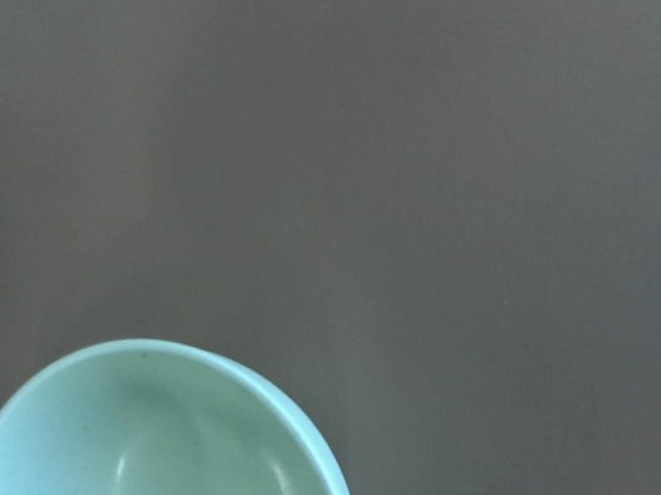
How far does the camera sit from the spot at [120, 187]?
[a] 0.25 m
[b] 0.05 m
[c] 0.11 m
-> [a] 0.25 m
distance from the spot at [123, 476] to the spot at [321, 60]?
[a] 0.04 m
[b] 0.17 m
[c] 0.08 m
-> [b] 0.17 m
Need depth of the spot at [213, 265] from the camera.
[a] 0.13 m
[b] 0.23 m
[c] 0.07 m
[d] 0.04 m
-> [b] 0.23 m
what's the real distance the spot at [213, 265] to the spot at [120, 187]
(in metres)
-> 0.06 m
